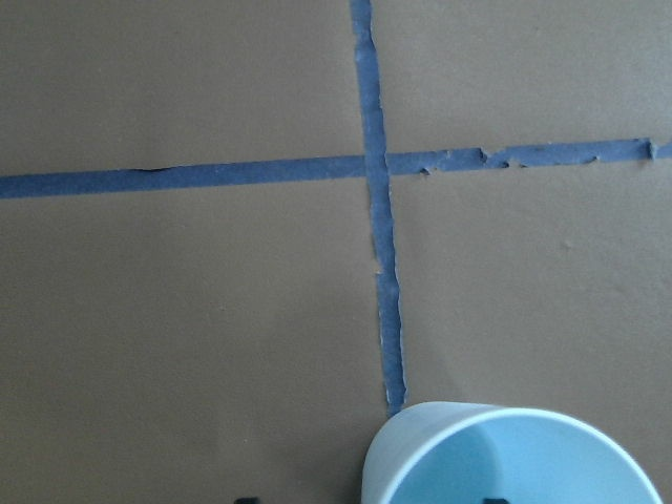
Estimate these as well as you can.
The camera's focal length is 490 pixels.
> Can you tell how far pixel [22, 449] is from the camera, in cm? Roughly is fine. Answer in a sentence.
Its depth is about 19 centimetres.
> What's the distance between pixel [37, 86] and pixel [525, 105], in cm? Roughly is fine. Tell me briefly.
Somewhere around 22 centimetres.
> Say which is nearer to the lens: pixel [420, 406] or pixel [525, 105]. Tell me briefly.
Pixel [420, 406].
